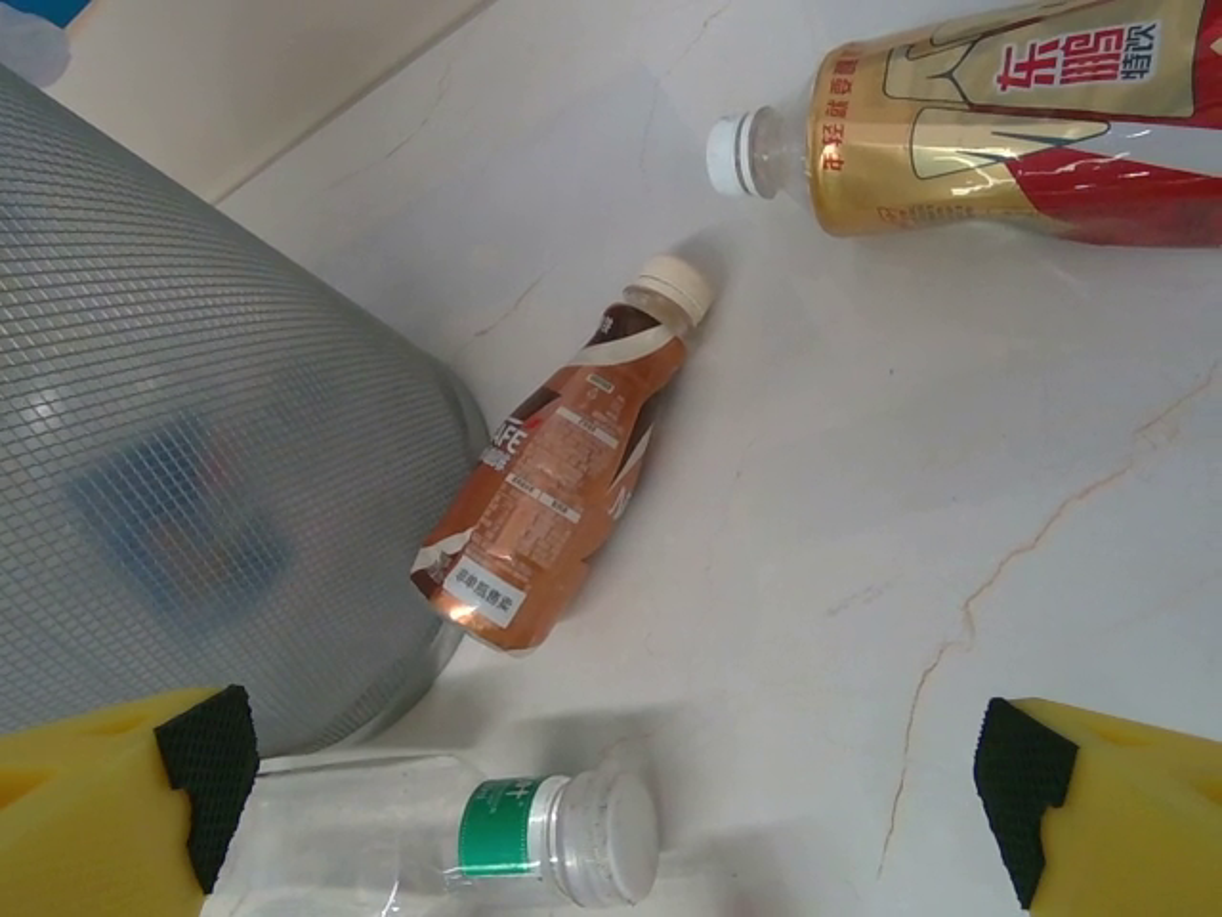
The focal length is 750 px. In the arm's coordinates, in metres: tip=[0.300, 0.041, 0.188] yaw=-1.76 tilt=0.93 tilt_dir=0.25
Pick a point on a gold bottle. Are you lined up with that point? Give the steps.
Gold bottle: pixel (993, 134)
Going straight down, the gripper lands at: (886, 729)
Offset right in the image ≈ 0.060 m
Offset up in the image ≈ 0.160 m
Image right, in the arm's axes = (cos(yaw), sin(yaw)) = (cos(-1.76), sin(-1.76)) = (-0.188, -0.982)
Image up, in the arm's axes = (-sin(yaw), cos(yaw)) = (0.982, -0.188)
Move = offset right × image right + offset up × image up = 0.060 × (-0.188, -0.982) + 0.160 × (0.982, -0.188) = (0.146, -0.089) m
New position = tip + move = (0.300, 0.041) + (0.146, -0.089) = (0.446, -0.048) m
Distance to move = √(0.146² + (-0.089)²) = 0.171 m
Lined up (within 0.02 m)? 0.171 ≥ 0.02, so no
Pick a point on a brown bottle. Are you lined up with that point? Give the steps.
Brown bottle: pixel (556, 488)
Going straight down, the gripper lands at: (886, 729)
Offset right in the image ≈ -0.095 m
Offset up in the image ≈ 0.081 m
Image right, in the arm's axes = (cos(yaw), sin(yaw)) = (cos(-1.76), sin(-1.76)) = (-0.188, -0.982)
Image up, in the arm's axes = (-sin(yaw), cos(yaw)) = (0.982, -0.188)
Move = offset right × image right + offset up × image up = -0.095 × (-0.188, -0.982) + 0.081 × (0.982, -0.188) = (0.097, 0.078) m
New position = tip + move = (0.300, 0.041) + (0.097, 0.078) = (0.397, 0.119) m
Distance to move = √(0.097² + 0.078²) = 0.124 m
Lined up (within 0.02 m)? 0.124 ≥ 0.02, so no
